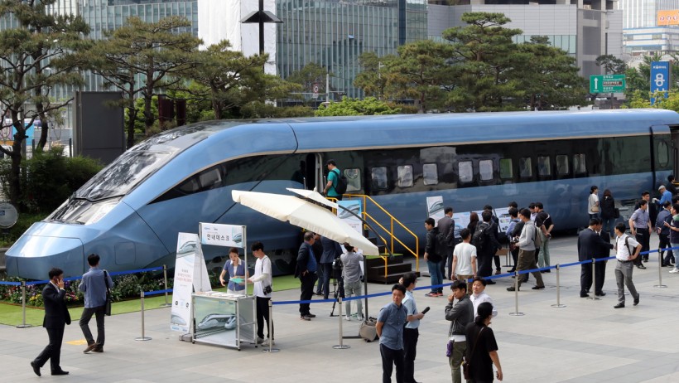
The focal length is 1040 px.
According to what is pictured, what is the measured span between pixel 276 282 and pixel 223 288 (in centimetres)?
158

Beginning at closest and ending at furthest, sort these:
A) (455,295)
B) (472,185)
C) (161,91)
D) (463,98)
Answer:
(455,295)
(472,185)
(161,91)
(463,98)

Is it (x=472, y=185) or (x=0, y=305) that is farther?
(x=472, y=185)

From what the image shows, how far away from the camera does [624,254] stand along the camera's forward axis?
18953 mm

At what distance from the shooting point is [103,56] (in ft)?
100

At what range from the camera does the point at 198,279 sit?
16984mm

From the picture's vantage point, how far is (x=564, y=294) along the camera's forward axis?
69.0 feet

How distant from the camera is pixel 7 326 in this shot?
18719mm

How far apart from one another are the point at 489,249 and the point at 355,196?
425cm

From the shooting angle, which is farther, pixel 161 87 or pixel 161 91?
pixel 161 91

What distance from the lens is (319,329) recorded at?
17797 millimetres

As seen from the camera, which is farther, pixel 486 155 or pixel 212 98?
pixel 212 98

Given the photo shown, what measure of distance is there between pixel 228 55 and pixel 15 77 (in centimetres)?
854

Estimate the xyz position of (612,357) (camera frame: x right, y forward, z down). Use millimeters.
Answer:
(3915, 14984, 2382)

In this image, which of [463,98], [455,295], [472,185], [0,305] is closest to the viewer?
[455,295]

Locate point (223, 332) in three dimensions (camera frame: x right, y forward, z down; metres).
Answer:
(-1.82, 16.50, 2.23)

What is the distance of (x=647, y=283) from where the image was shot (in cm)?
2241

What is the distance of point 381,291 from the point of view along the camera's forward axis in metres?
21.7

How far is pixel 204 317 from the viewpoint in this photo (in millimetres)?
16750

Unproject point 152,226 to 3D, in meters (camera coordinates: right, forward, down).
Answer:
(-3.86, 21.61, 0.73)

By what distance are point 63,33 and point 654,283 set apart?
1734cm

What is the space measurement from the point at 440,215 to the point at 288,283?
454cm

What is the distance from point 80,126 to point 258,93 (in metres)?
6.92
